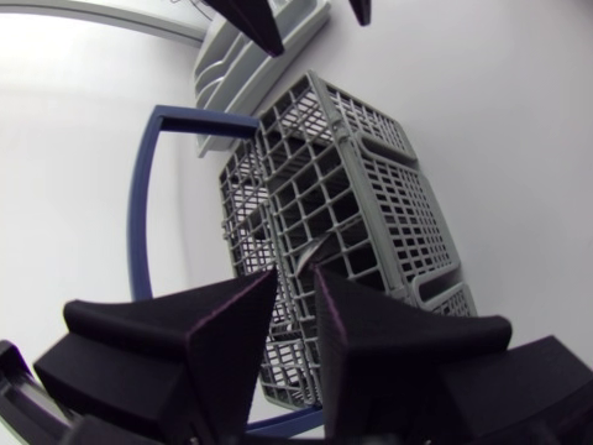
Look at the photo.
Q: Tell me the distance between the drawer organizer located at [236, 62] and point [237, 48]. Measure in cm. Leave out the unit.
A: 13.1
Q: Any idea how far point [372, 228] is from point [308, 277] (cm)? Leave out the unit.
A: 5.5
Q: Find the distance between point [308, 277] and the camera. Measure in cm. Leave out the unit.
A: 16.9
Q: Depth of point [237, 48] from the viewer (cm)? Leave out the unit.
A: 50.6
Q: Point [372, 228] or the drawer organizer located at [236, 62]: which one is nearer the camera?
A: point [372, 228]
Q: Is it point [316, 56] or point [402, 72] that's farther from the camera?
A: point [316, 56]
